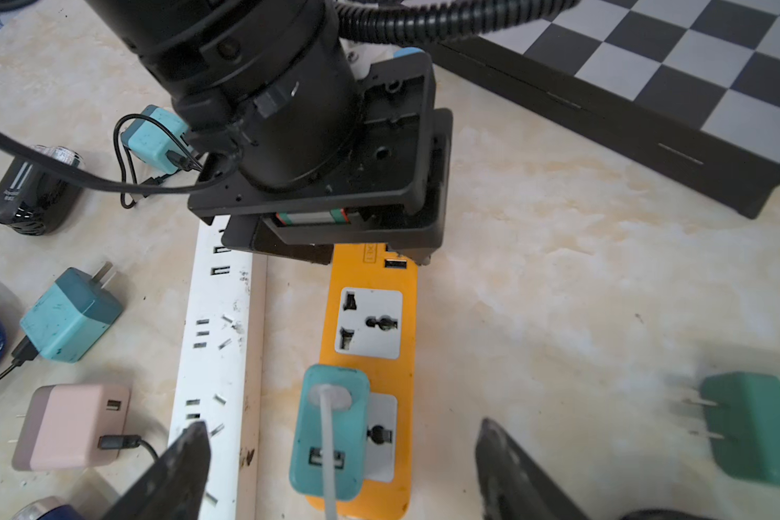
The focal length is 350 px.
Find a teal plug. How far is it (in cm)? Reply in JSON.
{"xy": [72, 314], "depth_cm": 22.5}
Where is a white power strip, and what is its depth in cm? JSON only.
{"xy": [219, 379], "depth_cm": 19.3}
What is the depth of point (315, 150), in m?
0.108
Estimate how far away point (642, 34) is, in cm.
23.4
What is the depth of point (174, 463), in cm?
8.0
